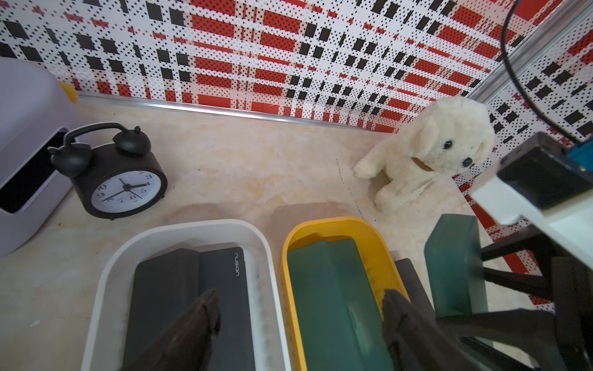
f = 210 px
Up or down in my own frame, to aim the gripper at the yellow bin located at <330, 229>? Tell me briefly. The gripper should go down.
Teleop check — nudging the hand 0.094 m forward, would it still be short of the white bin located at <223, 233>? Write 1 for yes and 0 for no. 1
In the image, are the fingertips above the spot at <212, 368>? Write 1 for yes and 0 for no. 1.
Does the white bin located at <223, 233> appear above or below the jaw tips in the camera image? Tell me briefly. In the camera image, the white bin located at <223, 233> is above the jaw tips.
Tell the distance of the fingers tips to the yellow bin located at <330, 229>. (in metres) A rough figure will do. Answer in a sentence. The separation between the fingertips and the yellow bin located at <330, 229> measures 0.23 m.
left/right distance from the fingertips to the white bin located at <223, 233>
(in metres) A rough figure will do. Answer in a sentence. To line the gripper up with the white bin located at <223, 233>, it needs to move 0.10 m left.
